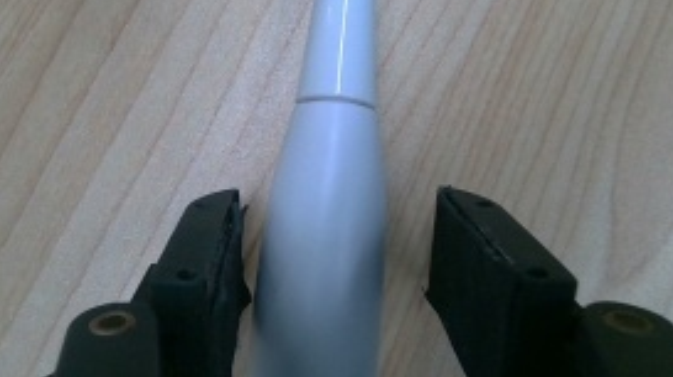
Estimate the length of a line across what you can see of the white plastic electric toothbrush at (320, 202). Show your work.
Real size ≈ 2.0 cm
Endpoints: (271, 199), (386, 207)
Size in pixels = √((386 - 271)² + (207 - 199)²) = 115 px
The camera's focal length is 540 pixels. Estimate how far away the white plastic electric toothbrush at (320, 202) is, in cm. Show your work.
Depth = focal length · real size / size in pixels = 540 · 2.0 / 115 = 9.4 cm
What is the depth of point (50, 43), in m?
0.120
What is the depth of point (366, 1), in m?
0.093
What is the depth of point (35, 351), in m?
0.116
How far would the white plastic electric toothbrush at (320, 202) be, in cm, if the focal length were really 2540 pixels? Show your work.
Depth = focal length · real size / size in pixels = 2540 · 2.0 / 115 = 44.2 cm
